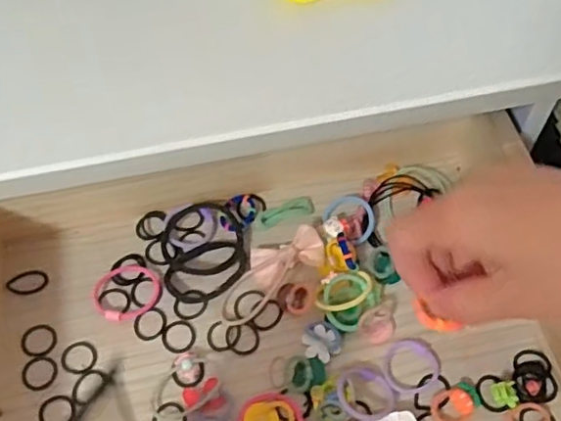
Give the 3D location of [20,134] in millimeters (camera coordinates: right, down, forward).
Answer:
(-183, -53, 419)

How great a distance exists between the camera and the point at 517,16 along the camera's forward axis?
61.5 cm

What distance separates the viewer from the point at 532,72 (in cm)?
62.2

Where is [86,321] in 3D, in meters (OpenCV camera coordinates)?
(-0.121, 0.069, 0.371)

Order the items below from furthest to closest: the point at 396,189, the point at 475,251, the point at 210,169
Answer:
the point at 210,169 → the point at 396,189 → the point at 475,251

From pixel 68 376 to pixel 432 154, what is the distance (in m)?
0.29

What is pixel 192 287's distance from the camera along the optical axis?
0.38 meters

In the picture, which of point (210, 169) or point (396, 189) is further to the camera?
point (210, 169)

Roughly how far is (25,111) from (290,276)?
8.73 inches

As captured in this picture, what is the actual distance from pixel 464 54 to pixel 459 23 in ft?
0.11

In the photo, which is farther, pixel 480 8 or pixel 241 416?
pixel 480 8

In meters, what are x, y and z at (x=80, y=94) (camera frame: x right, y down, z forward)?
(-0.150, -0.087, 0.447)

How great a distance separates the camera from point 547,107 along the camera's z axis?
1.211ft

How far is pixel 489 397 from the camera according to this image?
13.25 inches

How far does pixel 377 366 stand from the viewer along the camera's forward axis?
0.35m

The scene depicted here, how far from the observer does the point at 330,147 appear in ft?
1.45

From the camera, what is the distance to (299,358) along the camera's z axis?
0.35 metres

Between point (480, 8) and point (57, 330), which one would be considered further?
point (480, 8)

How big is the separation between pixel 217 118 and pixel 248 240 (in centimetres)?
18.6

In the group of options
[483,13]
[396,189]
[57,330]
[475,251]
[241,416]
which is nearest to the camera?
[475,251]

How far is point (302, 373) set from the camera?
1.133 feet

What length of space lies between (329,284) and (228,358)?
0.247 feet

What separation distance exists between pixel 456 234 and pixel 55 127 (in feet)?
1.02
